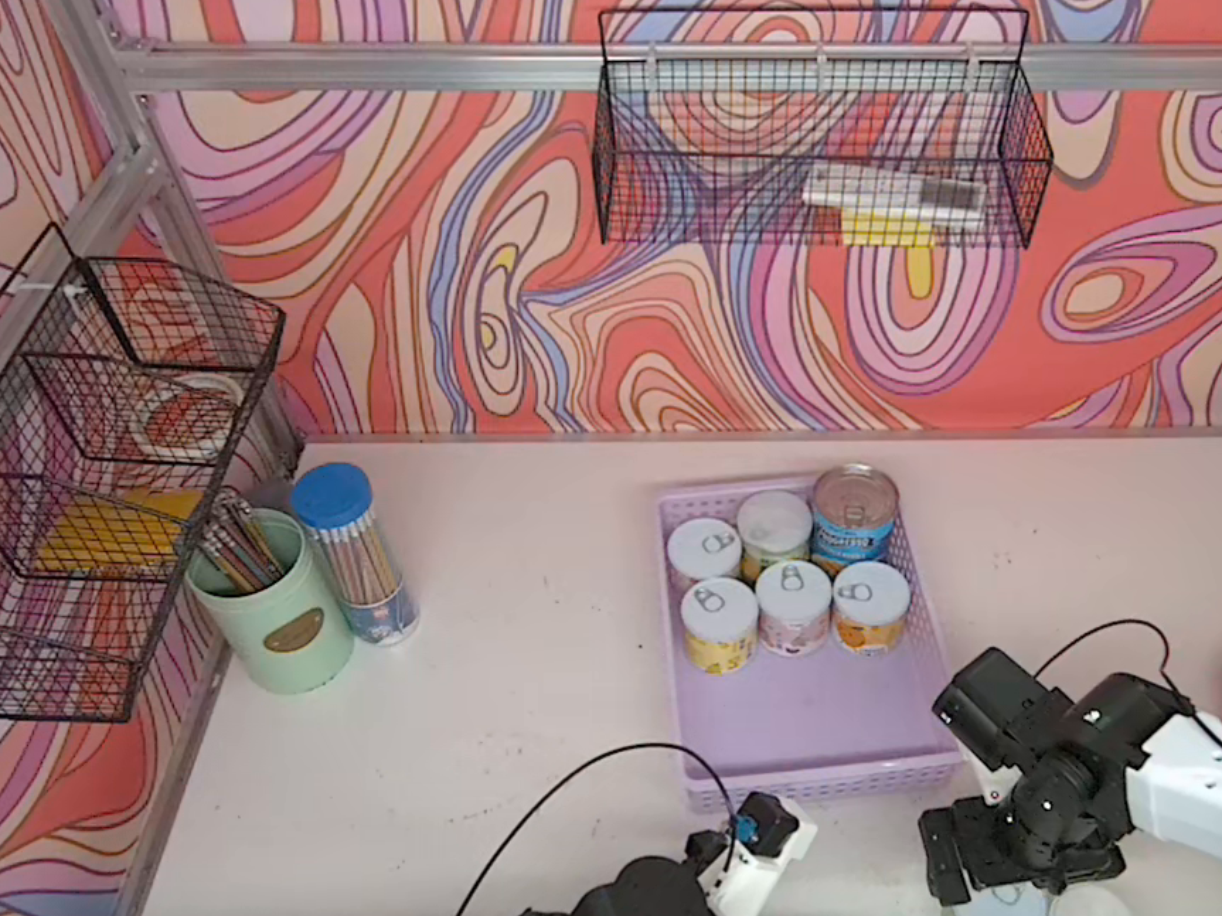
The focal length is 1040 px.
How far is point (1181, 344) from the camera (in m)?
1.176
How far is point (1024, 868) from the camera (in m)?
0.733
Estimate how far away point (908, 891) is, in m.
0.886
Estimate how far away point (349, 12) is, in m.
0.892
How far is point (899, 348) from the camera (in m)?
1.183
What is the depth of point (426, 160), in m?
0.998
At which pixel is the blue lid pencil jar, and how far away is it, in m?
(334, 506), 0.901 m
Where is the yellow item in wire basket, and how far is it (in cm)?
(132, 531), 72.5 cm
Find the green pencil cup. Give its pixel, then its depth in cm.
(255, 578), 93.7 cm
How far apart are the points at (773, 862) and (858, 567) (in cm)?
42.0
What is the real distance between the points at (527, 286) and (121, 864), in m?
0.678
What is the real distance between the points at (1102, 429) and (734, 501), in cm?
50.0
